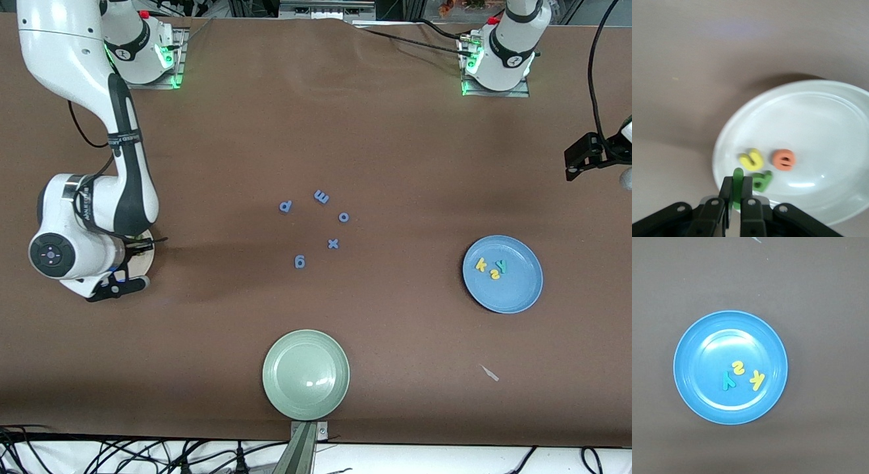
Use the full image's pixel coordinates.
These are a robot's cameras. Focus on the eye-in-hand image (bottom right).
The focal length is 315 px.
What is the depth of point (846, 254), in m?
0.540
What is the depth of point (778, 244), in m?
0.542
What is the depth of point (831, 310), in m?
0.551
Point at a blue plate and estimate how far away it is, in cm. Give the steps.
Pixel: (706, 397)
Edges: (672, 368), (788, 368)
Apparent span = 788 − 672 = 116 px
Physical span ≈ 20.0 cm
Depth = focal length × physical span ÷ apparent span = 315 × 20.0 ÷ 116 = 54.3 cm
